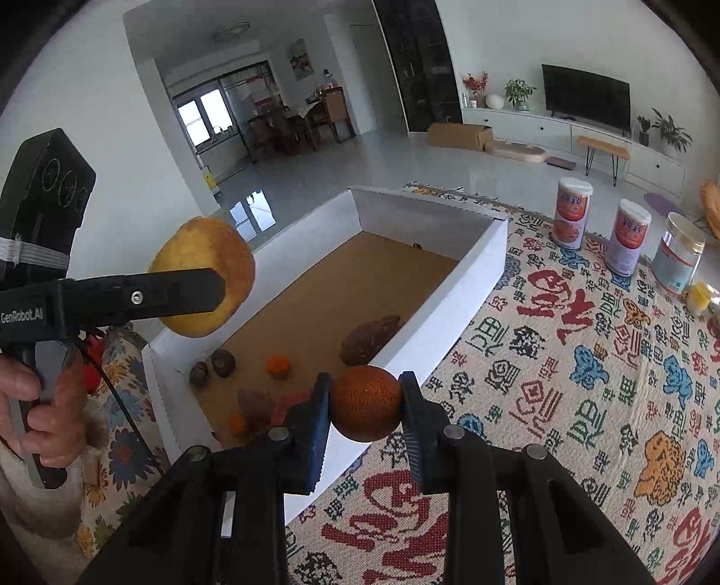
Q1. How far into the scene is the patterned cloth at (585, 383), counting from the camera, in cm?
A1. 23.9 centimeters

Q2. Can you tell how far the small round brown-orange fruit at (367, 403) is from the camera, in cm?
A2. 10.3 centimeters

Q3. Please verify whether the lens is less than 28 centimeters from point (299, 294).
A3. No

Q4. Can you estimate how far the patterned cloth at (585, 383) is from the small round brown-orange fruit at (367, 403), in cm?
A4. 29.5 centimeters

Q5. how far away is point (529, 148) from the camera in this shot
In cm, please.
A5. 191.0 centimeters

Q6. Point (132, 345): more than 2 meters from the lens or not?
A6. No

